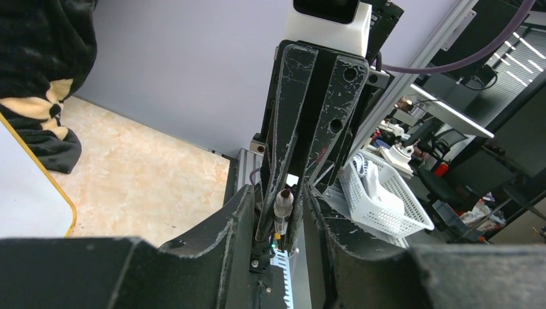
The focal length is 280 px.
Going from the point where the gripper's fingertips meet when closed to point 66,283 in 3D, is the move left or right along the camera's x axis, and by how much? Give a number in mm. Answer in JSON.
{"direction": "left", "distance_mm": 24}

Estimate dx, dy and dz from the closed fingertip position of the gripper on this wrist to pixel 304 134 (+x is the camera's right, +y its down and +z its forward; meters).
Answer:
(0.017, -0.033, 0.033)

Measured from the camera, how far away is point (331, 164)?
207 mm

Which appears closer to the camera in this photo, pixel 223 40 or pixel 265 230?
pixel 265 230

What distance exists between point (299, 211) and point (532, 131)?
4737 millimetres

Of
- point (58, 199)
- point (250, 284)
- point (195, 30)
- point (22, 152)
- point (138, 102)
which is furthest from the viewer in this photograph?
point (138, 102)

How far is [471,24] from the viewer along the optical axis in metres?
0.777

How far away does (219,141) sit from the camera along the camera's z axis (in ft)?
2.715

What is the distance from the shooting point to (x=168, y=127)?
2.572ft

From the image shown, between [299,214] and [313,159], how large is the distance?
0.112ft

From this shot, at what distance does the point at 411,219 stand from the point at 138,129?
80.4 centimetres

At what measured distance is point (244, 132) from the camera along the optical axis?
81.9cm

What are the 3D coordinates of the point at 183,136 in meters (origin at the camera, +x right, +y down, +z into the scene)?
(-0.271, -0.053, 0.805)

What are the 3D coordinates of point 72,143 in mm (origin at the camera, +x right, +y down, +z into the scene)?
(-392, -22, 526)

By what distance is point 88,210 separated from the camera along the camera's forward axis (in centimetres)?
45.3

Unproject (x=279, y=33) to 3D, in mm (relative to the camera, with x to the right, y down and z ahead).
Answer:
(5, -296, 680)

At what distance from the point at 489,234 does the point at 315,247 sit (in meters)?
4.486

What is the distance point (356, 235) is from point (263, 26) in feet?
2.212

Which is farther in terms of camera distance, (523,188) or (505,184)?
(523,188)

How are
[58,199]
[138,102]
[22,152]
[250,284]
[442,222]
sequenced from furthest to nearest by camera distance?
1. [442,222]
2. [138,102]
3. [250,284]
4. [58,199]
5. [22,152]

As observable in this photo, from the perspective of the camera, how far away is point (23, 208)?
0.321 meters

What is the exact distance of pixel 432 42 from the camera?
2.279 feet

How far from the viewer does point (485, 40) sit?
76.5cm

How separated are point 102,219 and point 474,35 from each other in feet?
3.314

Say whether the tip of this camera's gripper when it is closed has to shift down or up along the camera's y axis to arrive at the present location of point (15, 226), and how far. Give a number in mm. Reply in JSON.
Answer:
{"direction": "down", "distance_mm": 60}

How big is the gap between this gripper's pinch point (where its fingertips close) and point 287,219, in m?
0.024

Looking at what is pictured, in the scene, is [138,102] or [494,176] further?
[494,176]
